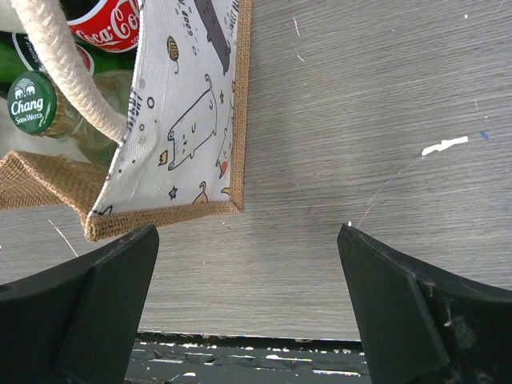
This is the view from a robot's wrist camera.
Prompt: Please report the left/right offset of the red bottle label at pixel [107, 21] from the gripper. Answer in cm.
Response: It comes to 7.1 cm left.

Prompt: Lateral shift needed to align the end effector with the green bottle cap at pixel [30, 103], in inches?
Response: It's 3.6 in left.

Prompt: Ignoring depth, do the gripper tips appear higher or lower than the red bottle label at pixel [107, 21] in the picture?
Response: The gripper tips are lower in the picture.

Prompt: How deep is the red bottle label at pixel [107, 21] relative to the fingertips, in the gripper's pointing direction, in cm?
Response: Roughly 8.7 cm.

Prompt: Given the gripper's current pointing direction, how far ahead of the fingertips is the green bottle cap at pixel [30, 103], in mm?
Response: That'd be 33 mm.

